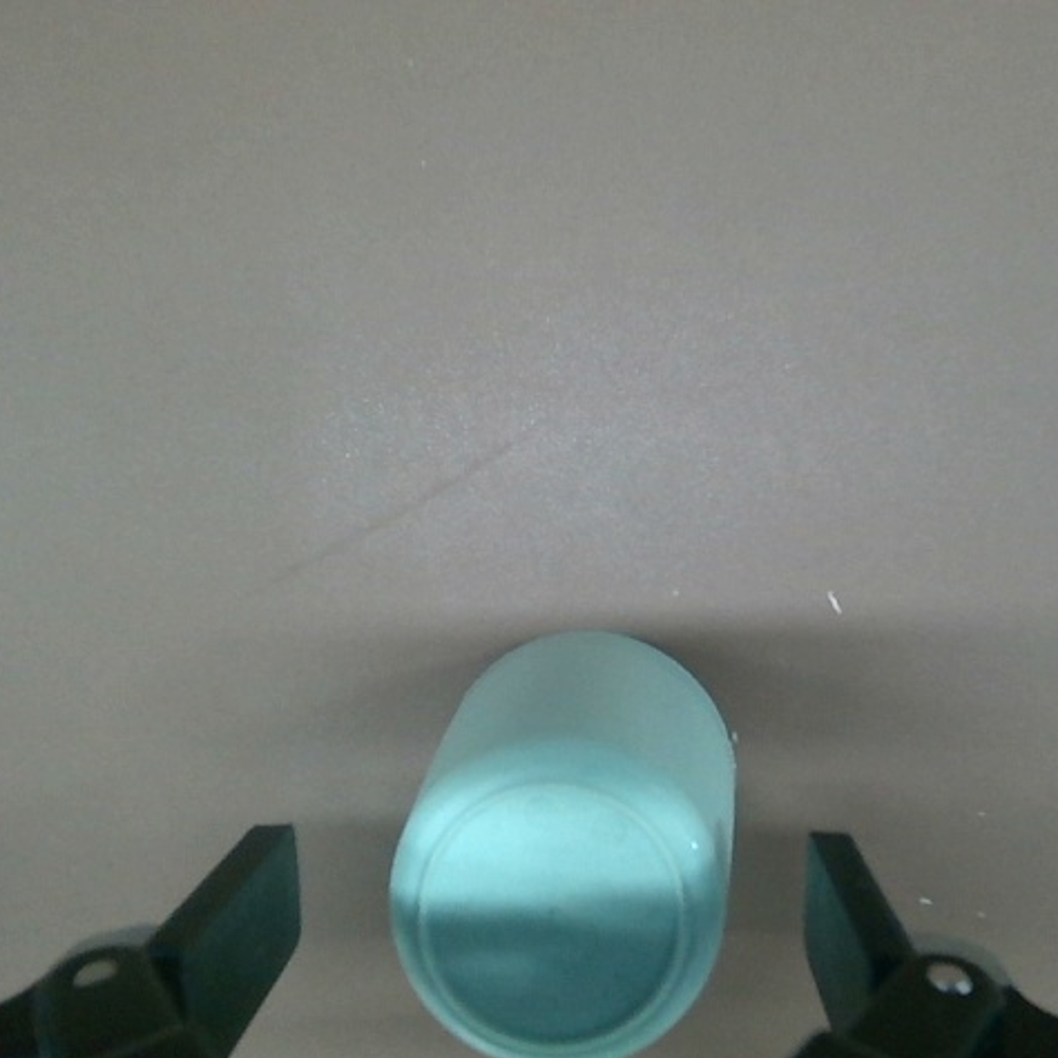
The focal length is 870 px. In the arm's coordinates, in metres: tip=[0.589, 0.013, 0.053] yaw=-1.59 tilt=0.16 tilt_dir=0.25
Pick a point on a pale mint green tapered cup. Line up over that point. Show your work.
Pale mint green tapered cup: pixel (563, 858)
Going straight down, the gripper lands at: (560, 853)
Error right in the image ≈ 0.003 m
Error up in the image ≈ 0.008 m
Image right, in the arm's axes = (cos(yaw), sin(yaw)) = (cos(-1.59), sin(-1.59)) = (-0.019, -1.000)
Image up, in the arm's axes = (-sin(yaw), cos(yaw)) = (1.000, -0.019)
Move = error right × image right + error up × image up = 0.003 × (-0.019, -1.000) + 0.008 × (1.000, -0.019) = (0.008, -0.003) m
Target = tip + move = (0.589, 0.013) + (0.008, -0.003) = (0.597, 0.010) m
Distance to move = √(0.008² + (-0.003)²) = 0.009 m
Already lined up (within 0.02 m)? 0.009 < 0.02, so yes
